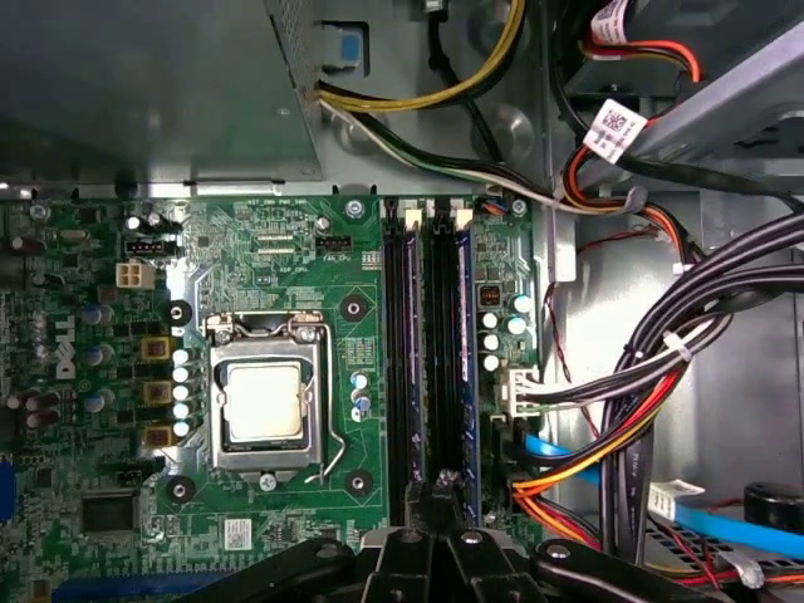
> Starting from the middle of the photo, should the arm slide right or left to touch the CPU socket?
(A) left (B) right
A
> Of the two upright gridlines in a rule-of-thirds overlay, which one, right or left, is more distant from the motherboard at <235, 373>?
(A) right (B) left
A
